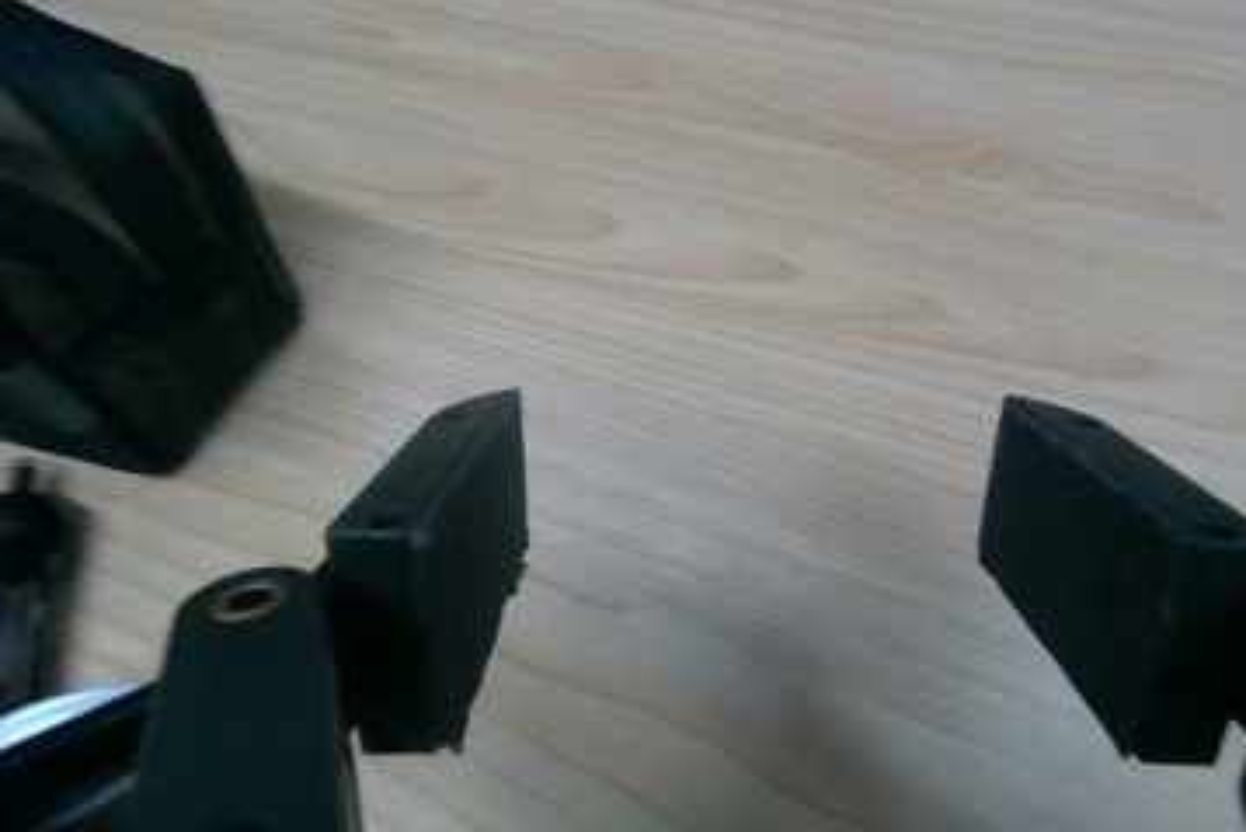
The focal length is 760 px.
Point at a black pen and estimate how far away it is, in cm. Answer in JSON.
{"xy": [1, 663], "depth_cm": 13.3}
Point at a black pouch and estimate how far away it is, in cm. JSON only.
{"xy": [120, 301], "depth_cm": 14.2}
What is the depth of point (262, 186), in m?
0.22
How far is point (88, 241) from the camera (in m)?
0.14
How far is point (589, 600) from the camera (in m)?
0.14
